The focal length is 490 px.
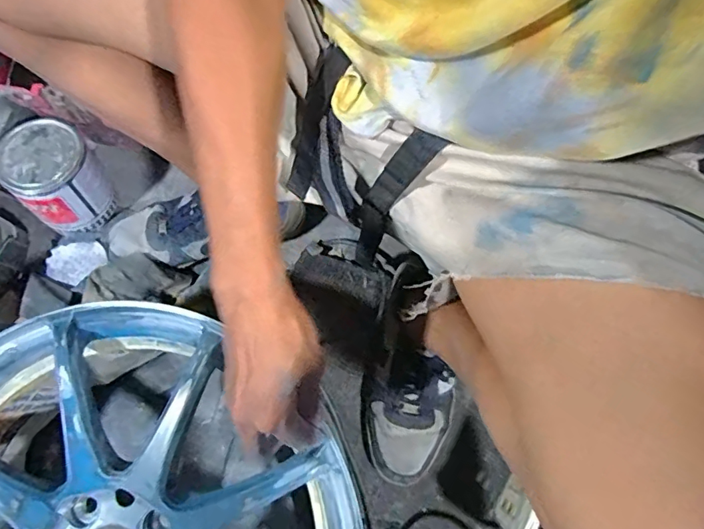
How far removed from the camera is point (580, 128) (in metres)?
0.252

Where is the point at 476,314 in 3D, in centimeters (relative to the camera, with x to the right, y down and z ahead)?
(9.2, 3.6, 37.8)

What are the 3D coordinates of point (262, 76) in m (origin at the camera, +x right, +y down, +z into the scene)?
(-0.061, -0.128, 0.318)

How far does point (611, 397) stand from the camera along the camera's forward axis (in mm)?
255

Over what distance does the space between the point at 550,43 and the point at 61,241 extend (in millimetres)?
648

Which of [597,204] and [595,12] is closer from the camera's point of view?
[595,12]

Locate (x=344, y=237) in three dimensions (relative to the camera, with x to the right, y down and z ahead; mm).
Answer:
(-13, -41, 693)

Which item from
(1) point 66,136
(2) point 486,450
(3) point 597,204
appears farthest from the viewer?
(2) point 486,450

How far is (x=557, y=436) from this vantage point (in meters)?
0.265

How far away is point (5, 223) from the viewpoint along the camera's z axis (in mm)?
582

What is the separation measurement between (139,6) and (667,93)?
14.75 inches

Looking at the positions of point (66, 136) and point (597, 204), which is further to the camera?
point (66, 136)

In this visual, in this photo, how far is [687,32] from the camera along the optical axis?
0.610 feet

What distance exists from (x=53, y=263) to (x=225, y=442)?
1.029ft

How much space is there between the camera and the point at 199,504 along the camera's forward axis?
0.416 metres

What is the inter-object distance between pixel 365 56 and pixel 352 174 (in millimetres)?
124

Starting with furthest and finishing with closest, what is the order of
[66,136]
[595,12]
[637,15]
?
[66,136]
[595,12]
[637,15]

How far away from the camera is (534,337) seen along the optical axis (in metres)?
0.303

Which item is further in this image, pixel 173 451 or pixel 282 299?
pixel 173 451

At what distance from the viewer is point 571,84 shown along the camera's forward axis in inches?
8.80

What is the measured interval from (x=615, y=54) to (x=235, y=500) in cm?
40.4

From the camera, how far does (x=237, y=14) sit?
297 millimetres

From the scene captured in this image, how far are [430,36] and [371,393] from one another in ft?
1.445
